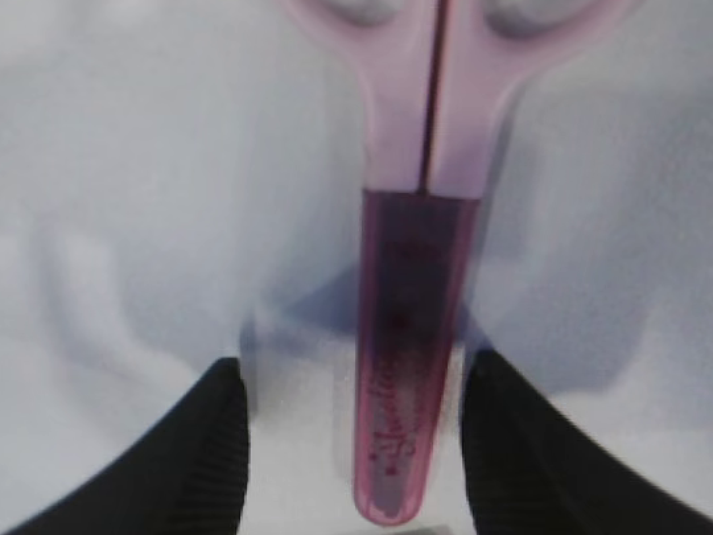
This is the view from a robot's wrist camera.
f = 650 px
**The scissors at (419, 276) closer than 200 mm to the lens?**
yes

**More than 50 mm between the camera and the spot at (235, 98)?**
yes

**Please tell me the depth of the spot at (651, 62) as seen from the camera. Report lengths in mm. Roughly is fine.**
about 93 mm

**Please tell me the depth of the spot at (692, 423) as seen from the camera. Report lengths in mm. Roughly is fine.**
about 119 mm

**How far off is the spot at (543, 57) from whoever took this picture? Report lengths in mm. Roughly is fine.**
about 92 mm

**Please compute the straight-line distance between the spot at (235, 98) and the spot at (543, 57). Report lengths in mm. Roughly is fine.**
about 47 mm

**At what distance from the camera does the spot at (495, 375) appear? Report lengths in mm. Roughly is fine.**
about 107 mm

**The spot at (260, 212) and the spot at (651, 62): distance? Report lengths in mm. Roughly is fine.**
about 65 mm

